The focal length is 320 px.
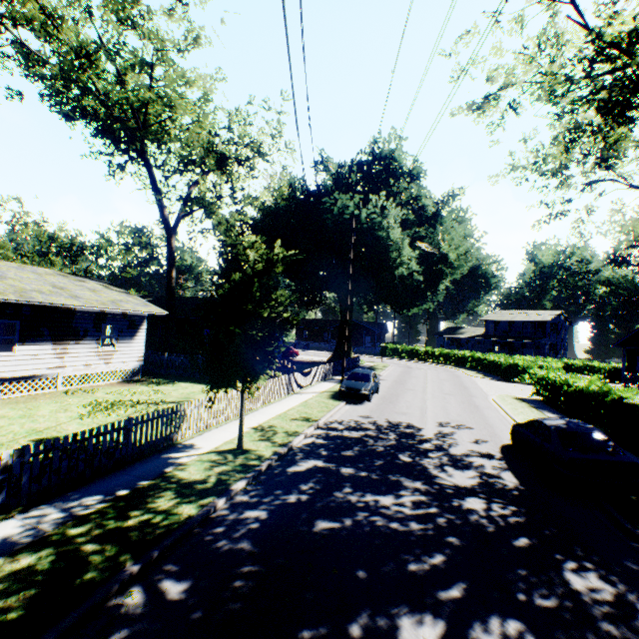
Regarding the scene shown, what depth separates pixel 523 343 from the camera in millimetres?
55375

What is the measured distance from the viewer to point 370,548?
20.1ft

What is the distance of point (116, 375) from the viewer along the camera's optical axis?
21.5 meters

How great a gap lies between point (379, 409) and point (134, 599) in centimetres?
1402

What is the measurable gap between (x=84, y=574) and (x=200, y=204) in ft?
84.0

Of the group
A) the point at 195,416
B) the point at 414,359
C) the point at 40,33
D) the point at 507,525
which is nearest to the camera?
the point at 507,525

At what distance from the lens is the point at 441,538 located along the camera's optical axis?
6.57 meters

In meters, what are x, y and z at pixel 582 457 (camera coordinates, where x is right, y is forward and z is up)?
(7.14, 8.67, -3.75)

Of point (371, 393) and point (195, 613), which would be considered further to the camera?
point (371, 393)

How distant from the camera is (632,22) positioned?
11.8 meters

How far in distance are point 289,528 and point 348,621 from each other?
2.29 meters

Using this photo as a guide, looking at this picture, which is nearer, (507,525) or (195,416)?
(507,525)

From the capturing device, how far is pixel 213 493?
24.8ft

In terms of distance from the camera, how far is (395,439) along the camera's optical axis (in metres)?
12.6

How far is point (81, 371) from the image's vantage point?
17781mm

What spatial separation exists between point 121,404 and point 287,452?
920 cm

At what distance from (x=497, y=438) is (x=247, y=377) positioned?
36.1 feet

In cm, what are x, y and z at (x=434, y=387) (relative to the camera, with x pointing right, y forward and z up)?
(939, 2602, -557)

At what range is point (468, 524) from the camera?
7.14 m

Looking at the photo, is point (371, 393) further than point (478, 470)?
Yes

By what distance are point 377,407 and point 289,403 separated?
4965 mm

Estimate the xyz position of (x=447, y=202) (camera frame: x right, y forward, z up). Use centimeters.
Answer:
(1766, 4397, 1614)

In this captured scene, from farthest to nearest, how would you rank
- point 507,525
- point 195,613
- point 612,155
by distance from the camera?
point 612,155
point 507,525
point 195,613
